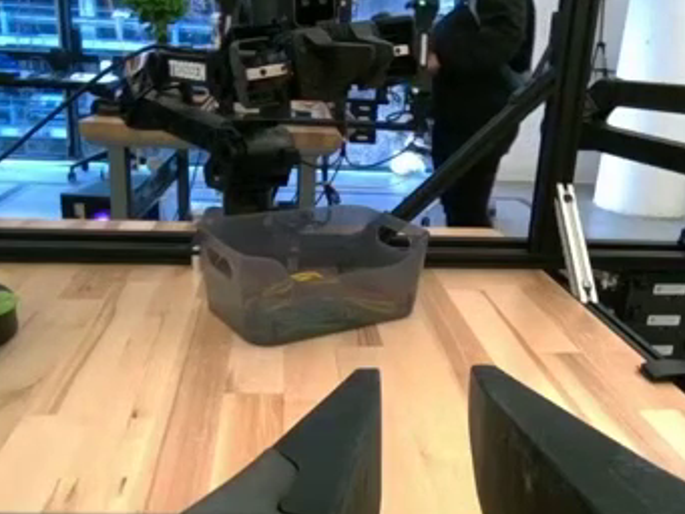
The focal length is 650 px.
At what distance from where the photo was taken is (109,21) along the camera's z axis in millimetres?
3588

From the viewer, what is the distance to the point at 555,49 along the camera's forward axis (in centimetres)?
71.9

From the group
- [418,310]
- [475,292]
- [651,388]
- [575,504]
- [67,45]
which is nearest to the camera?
[575,504]

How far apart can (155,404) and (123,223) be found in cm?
45.4

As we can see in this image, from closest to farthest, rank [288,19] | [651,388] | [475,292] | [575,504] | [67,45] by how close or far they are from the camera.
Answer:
[575,504], [651,388], [288,19], [475,292], [67,45]

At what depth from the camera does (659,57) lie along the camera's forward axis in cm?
344.6

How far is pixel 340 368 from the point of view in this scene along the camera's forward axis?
1.736 ft

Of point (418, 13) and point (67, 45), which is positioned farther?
point (67, 45)

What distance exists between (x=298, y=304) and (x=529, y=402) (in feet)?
1.567

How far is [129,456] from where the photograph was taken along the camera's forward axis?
0.407 meters

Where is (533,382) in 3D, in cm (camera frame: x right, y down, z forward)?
(15.5, 10.2, 51.7)

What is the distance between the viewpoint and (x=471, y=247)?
81.1 cm

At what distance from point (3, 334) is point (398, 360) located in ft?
1.078

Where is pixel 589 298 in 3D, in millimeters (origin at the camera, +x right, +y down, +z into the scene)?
(269, 45, 695)

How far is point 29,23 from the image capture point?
11.919ft

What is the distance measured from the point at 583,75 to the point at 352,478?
2.426 feet

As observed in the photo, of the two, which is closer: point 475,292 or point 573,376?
point 573,376

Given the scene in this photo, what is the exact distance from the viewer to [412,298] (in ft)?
2.072

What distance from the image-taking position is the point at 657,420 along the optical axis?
46.9 cm

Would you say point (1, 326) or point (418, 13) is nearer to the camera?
point (1, 326)

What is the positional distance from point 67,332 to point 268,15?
13.12 inches

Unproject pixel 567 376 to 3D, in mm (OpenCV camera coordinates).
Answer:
(188, 100, 531)

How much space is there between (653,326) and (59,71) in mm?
3638
